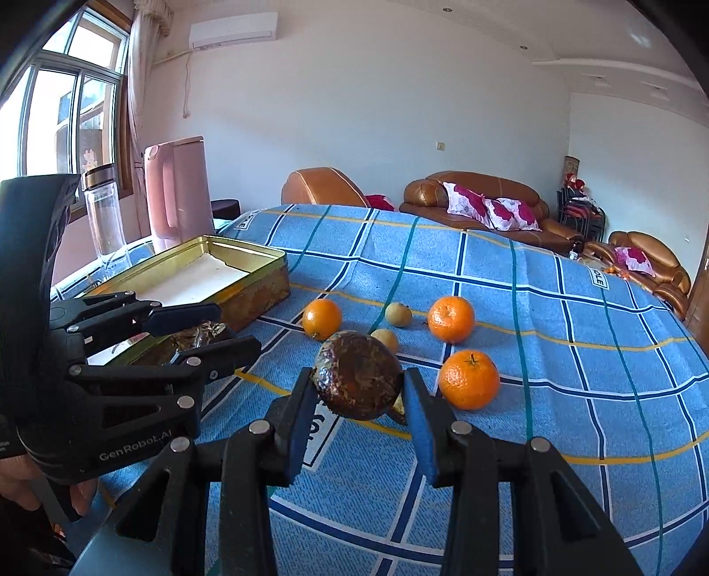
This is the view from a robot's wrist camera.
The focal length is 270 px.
Distance from camera to pixel [129, 317]: does it exceed 200 mm? Answer yes or no.
No.
Report the point-to-point distance between pixel [372, 301] and pixel [129, 317]. [millimeters] Tell me briefly.
About 251 mm apart.
Could you estimate how far pixel [484, 104] is from the camera, in millimeters? Tell me briefly.
About 2260 mm from the camera.
Depth to pixel [201, 138], please. [millimeters] Answer in a sentence.
It's roughly 369 mm from the lens.
How far from the camera would you say pixel [429, 118] is, in millimeters? Tell me briefly.
Looks like 2266 mm.
how far away is pixel [361, 500] from the camera in this shot
[millimeters] Tell me briefly.
Looks like 127 mm.
